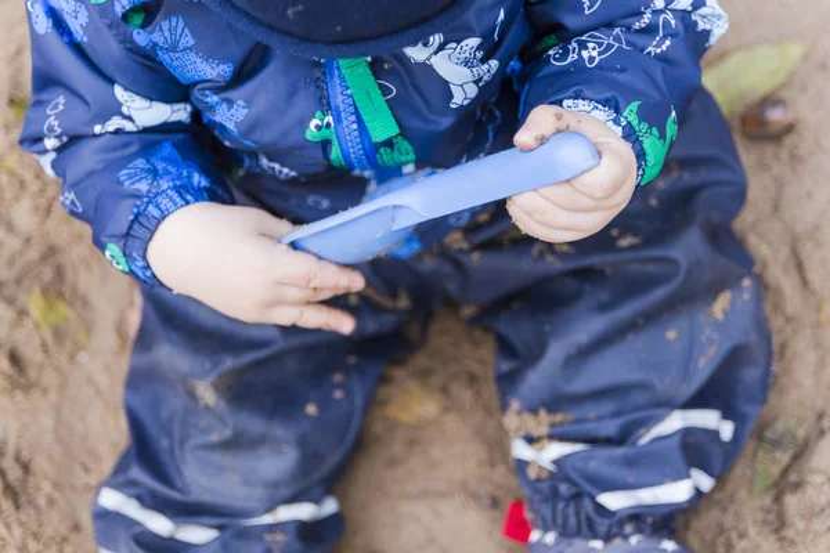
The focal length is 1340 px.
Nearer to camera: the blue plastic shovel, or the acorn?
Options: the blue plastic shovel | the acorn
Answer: the blue plastic shovel
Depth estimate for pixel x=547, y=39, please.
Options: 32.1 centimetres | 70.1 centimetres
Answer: 70.1 centimetres
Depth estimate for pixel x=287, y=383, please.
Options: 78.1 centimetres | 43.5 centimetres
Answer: 78.1 centimetres
